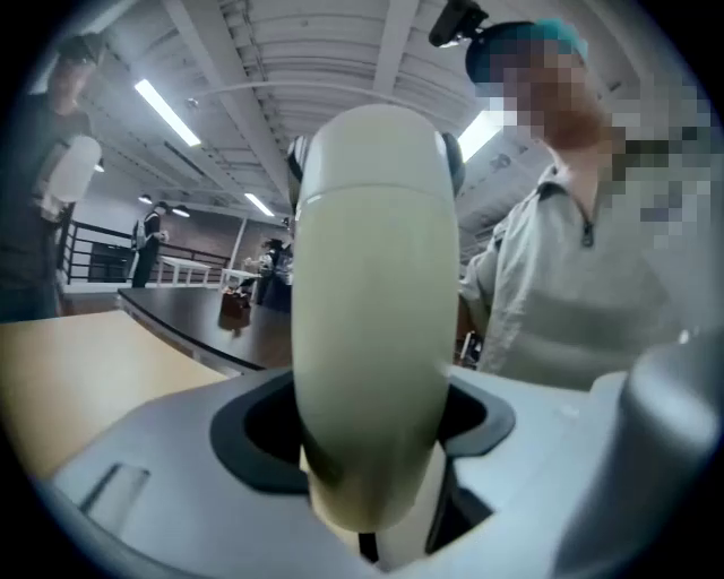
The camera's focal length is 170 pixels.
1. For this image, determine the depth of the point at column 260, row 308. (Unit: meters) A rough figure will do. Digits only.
1.16
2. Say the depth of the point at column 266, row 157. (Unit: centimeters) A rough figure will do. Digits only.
189
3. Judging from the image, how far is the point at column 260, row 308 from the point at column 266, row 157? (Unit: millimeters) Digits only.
2186
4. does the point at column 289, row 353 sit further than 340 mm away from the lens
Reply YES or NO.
YES
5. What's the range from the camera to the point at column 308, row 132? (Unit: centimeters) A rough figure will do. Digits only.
174
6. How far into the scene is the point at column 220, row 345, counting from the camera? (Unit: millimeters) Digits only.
516
